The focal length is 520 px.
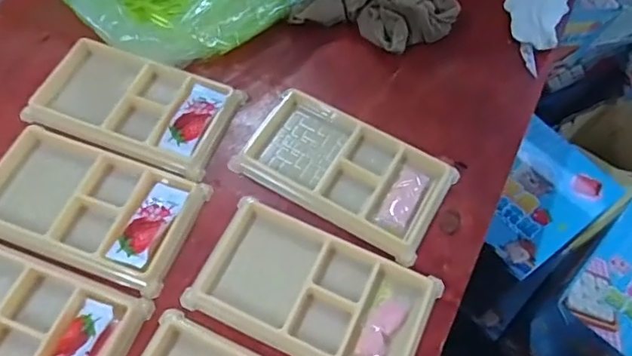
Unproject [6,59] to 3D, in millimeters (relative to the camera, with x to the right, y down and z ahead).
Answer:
(-234, -89, 392)

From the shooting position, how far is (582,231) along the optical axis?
0.520m

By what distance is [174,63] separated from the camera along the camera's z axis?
37.8 cm

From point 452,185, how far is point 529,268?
0.649 feet

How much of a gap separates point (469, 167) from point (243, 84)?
178 mm

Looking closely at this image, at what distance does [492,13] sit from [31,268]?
1.310 feet

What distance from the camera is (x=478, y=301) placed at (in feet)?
2.008

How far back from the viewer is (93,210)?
0.341 meters

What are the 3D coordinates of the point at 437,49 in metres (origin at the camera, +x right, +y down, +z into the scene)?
(0.098, -0.104, 0.421)

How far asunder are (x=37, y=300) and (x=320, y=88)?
237mm

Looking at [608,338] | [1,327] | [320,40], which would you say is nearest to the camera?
[1,327]

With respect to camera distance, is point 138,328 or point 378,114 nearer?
point 138,328

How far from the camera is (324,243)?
1.067 ft

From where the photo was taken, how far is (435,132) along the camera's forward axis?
383 millimetres

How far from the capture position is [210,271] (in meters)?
0.317

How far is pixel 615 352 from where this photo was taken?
473 millimetres

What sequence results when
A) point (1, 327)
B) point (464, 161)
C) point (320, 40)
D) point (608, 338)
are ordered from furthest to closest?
1. point (608, 338)
2. point (320, 40)
3. point (464, 161)
4. point (1, 327)

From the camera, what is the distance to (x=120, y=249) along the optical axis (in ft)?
1.036

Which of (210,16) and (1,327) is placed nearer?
(1,327)

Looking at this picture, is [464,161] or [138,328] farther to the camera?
[464,161]

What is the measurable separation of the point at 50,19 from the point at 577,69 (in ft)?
2.618

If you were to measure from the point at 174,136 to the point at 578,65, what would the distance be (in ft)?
2.457

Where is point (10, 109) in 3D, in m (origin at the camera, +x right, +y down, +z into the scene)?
(-0.222, -0.050, 0.377)
